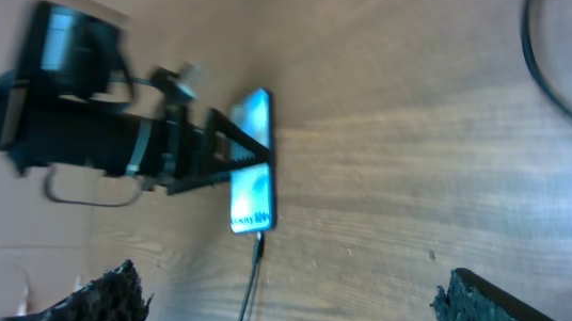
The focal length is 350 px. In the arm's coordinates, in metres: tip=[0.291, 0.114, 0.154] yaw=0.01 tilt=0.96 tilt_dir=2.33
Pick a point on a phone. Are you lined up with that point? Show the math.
Phone: at (254, 203)
Spot straight below the gripper: (492, 256)
Offset right in the picture ≈ -0.232 m
Offset up in the picture ≈ 0.046 m
Picture right, in the arm's axes = (cos(yaw), sin(yaw)) = (cos(0.01), sin(0.01)) = (1.000, 0.010)
Picture up, in the arm's axes = (-sin(yaw), cos(yaw)) = (-0.010, 1.000)
Move = offset right · picture right + offset up · picture up = -0.232 · (1.000, 0.010) + 0.046 · (-0.010, 1.000) = (-0.232, 0.044) m
New position = tip + move = (0.291, 0.114) + (-0.232, 0.044) = (0.059, 0.158) m
Length of the move = √((-0.232)² + 0.044²) = 0.236 m
Lined up (within 0.02 m)? 0.236 ≥ 0.02, so no
